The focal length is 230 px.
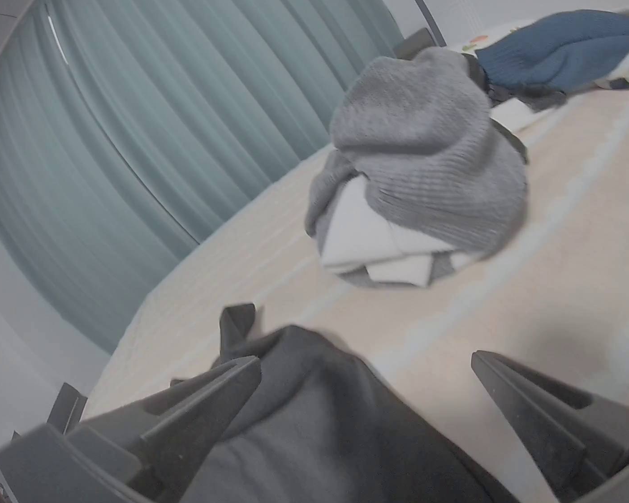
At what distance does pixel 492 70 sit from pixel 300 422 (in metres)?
0.366

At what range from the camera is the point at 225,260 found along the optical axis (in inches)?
19.70

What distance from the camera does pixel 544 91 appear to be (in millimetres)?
146

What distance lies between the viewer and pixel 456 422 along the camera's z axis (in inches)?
2.71

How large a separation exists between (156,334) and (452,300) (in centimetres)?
58.3

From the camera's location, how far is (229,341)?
0.166 m

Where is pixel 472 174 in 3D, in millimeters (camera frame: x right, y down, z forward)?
(74, -37, 91)

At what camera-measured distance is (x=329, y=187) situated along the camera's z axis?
0.743 ft

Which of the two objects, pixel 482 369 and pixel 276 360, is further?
pixel 276 360

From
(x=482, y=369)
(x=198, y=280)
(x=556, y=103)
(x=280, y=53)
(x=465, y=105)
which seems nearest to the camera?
(x=482, y=369)

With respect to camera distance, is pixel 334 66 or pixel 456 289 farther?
pixel 334 66

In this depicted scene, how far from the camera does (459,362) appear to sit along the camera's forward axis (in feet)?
0.280

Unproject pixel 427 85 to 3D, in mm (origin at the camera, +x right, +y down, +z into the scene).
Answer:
(73, -114, 124)

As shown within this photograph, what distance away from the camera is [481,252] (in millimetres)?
105

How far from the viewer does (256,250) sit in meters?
0.400

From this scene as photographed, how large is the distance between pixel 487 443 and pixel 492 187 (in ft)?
0.365

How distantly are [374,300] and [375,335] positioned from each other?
0.026 m

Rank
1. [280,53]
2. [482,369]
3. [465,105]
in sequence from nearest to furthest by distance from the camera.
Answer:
[482,369]
[465,105]
[280,53]

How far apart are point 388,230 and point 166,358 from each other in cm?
38.4

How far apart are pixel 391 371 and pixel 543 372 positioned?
7.0 cm

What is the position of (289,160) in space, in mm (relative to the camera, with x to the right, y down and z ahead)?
(-146, -493, 1233)

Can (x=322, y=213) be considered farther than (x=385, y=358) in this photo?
Yes

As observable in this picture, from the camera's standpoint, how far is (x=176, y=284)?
0.742m
